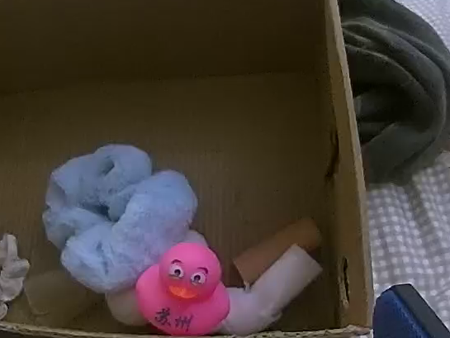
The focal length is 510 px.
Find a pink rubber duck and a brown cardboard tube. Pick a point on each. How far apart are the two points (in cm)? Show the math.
Pink rubber duck: at (182, 293), depth ~ 21.3 cm
Brown cardboard tube: at (251, 264), depth ~ 27.4 cm
Offset across the image ~ 4.0 cm
Depth offset = 27.4 - 21.3 = 6.1 cm
Straight-line distance = sqrt(offset across the image**2 + depth offset**2) = sqrt(4.0**2 + 6.1**2) = 7.3 cm
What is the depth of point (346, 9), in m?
0.336
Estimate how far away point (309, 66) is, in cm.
32.2
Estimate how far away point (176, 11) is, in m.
0.285
